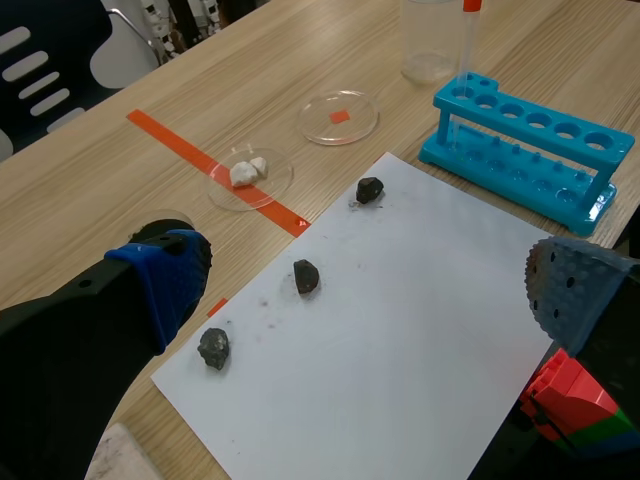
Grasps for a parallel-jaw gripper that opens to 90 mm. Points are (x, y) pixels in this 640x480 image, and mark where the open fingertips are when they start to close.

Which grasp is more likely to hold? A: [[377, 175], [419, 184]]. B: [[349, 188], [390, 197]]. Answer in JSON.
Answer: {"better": "B", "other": "misses"}

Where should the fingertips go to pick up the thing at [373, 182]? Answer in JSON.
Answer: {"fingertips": [[364, 173], [374, 214]]}

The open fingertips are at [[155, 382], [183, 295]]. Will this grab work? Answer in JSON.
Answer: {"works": false, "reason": "misses"}

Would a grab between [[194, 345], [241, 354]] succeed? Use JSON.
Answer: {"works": true}

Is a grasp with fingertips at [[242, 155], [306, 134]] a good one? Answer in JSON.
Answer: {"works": false, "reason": "misses"}

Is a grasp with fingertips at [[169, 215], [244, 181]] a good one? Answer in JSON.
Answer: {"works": false, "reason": "finger_hits_object"}

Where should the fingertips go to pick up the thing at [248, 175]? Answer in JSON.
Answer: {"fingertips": [[219, 190], [280, 161]]}

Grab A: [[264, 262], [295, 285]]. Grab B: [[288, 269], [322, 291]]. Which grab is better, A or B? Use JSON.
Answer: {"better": "B", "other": "finger_hits_object"}

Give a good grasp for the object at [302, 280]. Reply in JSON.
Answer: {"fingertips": [[283, 281], [332, 276]]}

